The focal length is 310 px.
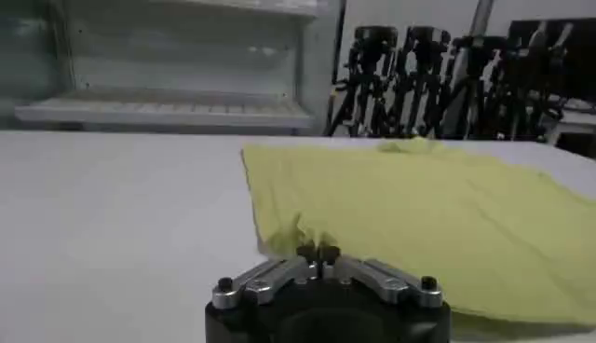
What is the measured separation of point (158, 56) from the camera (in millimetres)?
1233

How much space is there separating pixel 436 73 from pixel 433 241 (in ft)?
4.31

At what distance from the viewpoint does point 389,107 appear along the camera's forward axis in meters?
1.33

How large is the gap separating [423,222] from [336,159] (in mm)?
208

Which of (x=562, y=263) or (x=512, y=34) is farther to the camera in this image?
(x=512, y=34)

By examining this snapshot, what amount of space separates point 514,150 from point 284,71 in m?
0.95

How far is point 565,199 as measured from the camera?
0.46 meters

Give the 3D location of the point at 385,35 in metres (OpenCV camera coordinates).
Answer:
(0.305, -0.494, 1.085)

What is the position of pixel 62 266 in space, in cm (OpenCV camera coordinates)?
(-19.0, 7.3, 24.6)

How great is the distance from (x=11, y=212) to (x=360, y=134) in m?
1.09

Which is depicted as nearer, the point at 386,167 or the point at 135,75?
the point at 386,167

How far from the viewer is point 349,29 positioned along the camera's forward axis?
155.2 cm

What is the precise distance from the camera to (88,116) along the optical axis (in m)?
0.93

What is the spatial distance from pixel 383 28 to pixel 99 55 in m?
1.08

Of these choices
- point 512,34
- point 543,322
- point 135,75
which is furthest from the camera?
point 512,34

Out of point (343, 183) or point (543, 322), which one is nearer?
point (543, 322)

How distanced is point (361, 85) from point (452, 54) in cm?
60.0

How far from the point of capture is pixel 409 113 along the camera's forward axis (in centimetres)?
134.8

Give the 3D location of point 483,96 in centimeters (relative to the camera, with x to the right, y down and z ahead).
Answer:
(86.3, -36.8, 142.5)

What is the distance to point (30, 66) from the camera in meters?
0.99

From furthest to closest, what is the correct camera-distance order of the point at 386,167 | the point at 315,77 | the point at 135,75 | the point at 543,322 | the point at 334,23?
1. the point at 135,75
2. the point at 315,77
3. the point at 334,23
4. the point at 386,167
5. the point at 543,322

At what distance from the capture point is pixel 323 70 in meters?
1.00

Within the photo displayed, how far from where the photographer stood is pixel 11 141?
48.1 centimetres
